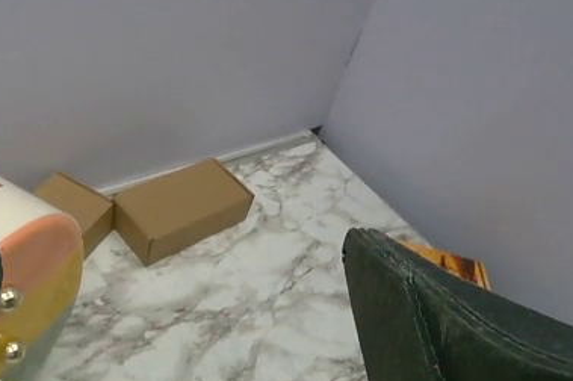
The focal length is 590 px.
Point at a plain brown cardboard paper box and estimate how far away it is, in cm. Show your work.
Position in the image: (62, 191)
Opposite edges: (55, 175), (104, 236)
Apparent size = √((104 − 55)² + (236 − 175)²) = 78 px
Actual size ≈ 10.5 cm
Distance = focal length × actual size ÷ apparent size = 590 × 10.5 ÷ 78 = 79.4 cm
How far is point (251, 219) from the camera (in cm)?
88.3
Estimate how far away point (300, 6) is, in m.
0.867
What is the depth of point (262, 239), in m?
0.858
